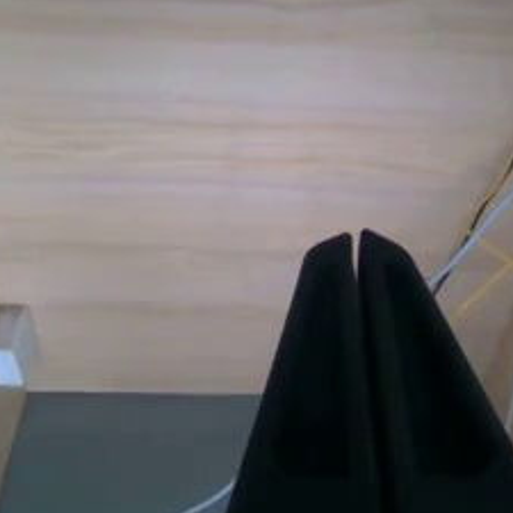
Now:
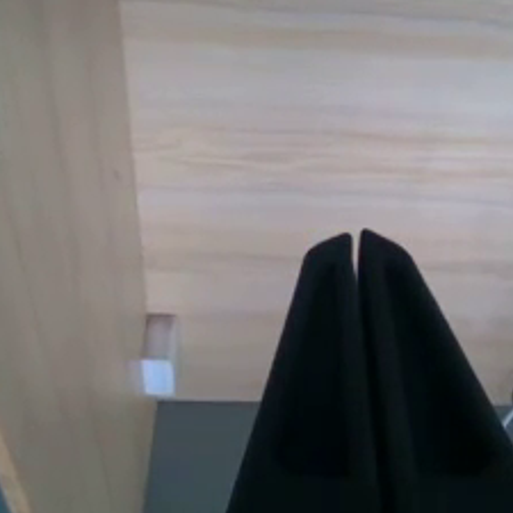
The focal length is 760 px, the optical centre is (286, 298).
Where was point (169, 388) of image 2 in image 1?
[17, 380]
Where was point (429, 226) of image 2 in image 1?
[257, 214]
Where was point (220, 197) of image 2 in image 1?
[42, 184]
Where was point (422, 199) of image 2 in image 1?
[245, 185]
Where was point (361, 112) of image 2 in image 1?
[162, 98]
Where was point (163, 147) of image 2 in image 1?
out of view
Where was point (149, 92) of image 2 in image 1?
out of view
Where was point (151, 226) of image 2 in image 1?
out of view
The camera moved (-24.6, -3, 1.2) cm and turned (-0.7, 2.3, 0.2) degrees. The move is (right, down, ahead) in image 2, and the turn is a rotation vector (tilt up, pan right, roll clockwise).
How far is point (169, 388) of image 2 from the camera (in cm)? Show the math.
In image 1: (17, 380)
Lens distortion: small
Without the rotation = (17, 380) rotated by (0.7, -2.3, -0.2) degrees = (-17, 373)
Disparity in x = -17 − 169 = -186 px
Pixels from centre = -17 − 286 = -303 px
Depth = (focal length × move right − pixels from centre × move ahead) ÷ disparity = (760 × (-24.6) − (-303) × 1.2) ÷ (-186) = (-18696 − (-363.6)) ÷ (-186) = -18332.4 ÷ (-186) = 98.6 cm
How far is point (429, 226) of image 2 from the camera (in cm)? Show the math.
In image 1: (257, 214)
Lens distortion: small
Without the rotation = (257, 214) rotated by (0.7, -2.3, -0.2) degrees = (226, 205)
Disparity in x = 226 − 429 = -203 px
Pixels from centre = 226 − 286 = -60 px
Depth = (focal length × move right − pixels from centre × move ahead) ÷ disparity = (760 × (-24.6) − (-60) × 1.2) ÷ (-203) = (-18696 − (-72)) ÷ (-203) = -18624 ÷ (-203) = 91.7 cm
